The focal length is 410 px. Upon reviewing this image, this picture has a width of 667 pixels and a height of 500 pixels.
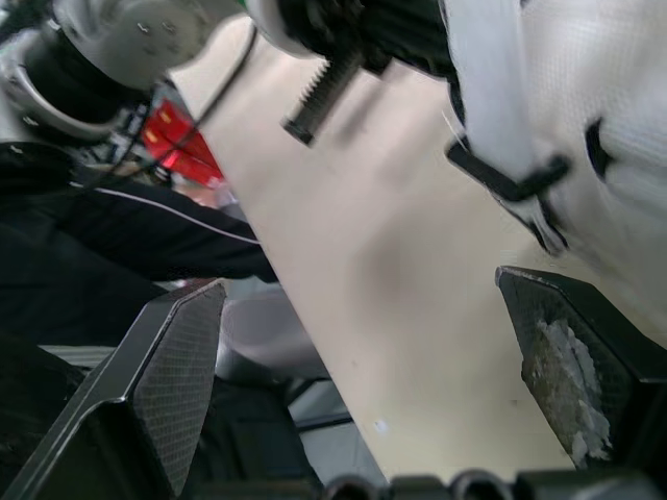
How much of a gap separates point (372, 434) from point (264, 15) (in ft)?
0.55

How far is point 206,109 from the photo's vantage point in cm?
31.8

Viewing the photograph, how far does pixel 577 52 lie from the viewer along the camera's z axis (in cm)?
7.1

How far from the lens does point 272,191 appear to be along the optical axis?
0.25 meters

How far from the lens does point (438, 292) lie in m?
0.16

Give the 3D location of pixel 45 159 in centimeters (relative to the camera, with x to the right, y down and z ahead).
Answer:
(-16.7, -5.3, 23.3)

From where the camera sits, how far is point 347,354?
7.15 inches

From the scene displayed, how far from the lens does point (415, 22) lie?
5.16 inches

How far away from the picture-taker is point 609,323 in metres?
0.07

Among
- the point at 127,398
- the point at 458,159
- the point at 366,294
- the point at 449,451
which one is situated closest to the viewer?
the point at 127,398

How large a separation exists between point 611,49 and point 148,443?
3.86 inches

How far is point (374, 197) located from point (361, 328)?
0.207 ft

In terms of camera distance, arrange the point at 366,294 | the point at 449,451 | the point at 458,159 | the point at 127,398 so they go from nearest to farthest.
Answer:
the point at 127,398, the point at 458,159, the point at 449,451, the point at 366,294

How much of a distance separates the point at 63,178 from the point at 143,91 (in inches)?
3.44

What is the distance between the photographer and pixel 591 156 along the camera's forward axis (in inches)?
2.92

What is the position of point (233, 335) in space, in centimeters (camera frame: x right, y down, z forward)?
(-8.8, 7.4, 35.4)

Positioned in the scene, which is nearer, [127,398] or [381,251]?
[127,398]

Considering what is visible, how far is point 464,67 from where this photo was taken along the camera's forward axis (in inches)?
3.18

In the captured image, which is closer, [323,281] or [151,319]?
[151,319]

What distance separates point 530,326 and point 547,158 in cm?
3.5

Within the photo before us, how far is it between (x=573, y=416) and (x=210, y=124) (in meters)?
0.31

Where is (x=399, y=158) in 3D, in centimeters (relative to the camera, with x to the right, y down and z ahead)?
(3.1, -4.4, 19.4)

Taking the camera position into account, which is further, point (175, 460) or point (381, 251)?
point (381, 251)
